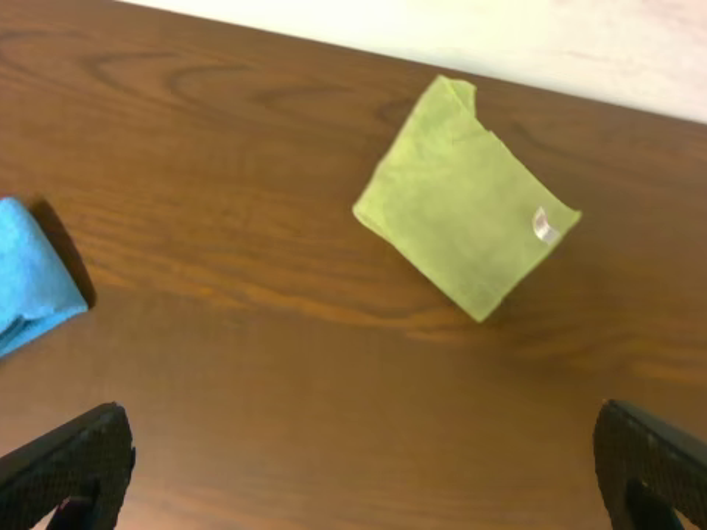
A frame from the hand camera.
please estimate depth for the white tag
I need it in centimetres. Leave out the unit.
50.8
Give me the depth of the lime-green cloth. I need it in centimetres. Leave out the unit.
50.0
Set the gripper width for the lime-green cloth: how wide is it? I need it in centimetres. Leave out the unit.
19.9
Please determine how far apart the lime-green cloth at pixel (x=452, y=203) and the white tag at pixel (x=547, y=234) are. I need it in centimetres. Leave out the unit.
10.7
